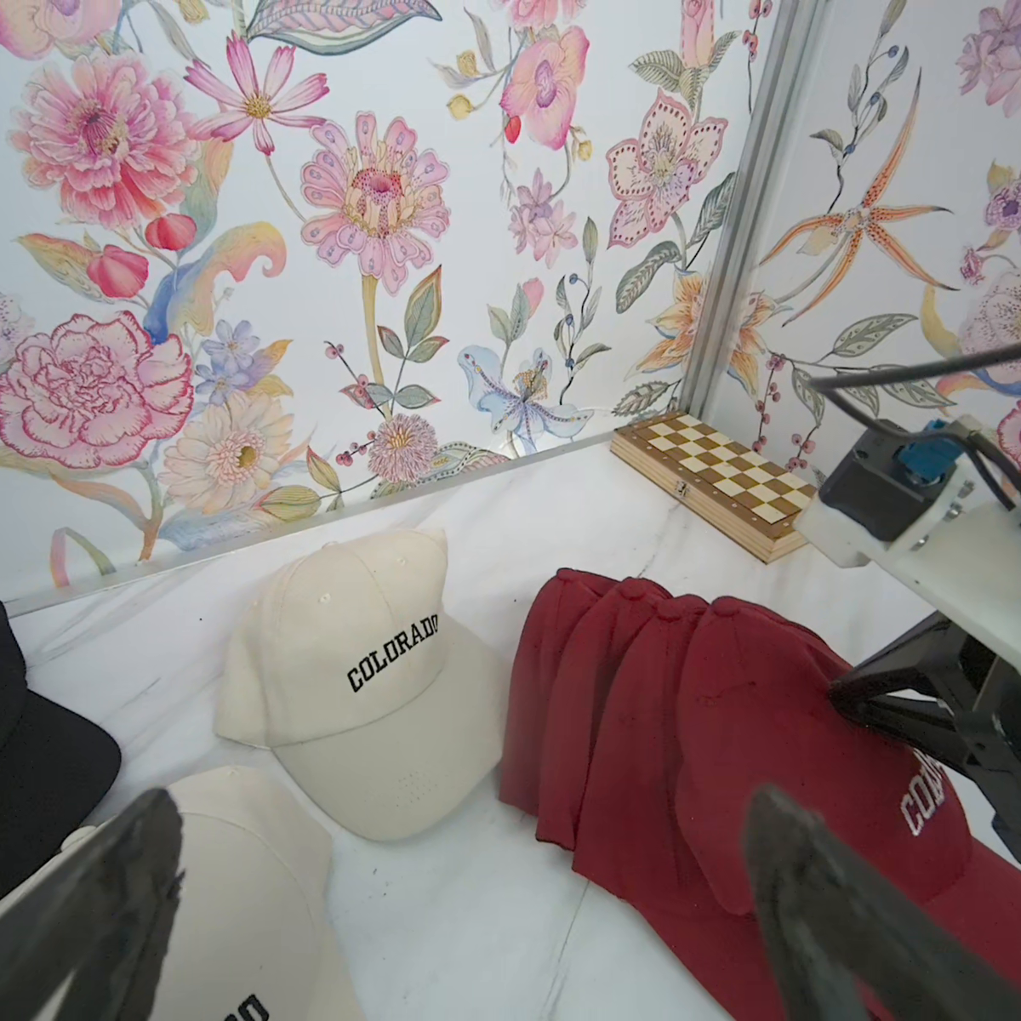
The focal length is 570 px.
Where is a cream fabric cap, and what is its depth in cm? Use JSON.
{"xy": [362, 686], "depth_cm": 40.6}
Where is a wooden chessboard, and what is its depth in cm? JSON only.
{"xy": [707, 470], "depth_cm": 66.8}
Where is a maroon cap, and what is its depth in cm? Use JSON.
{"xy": [571, 593], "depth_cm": 41.2}
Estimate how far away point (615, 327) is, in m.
0.764
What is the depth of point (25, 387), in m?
0.477
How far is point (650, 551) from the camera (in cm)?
59.9
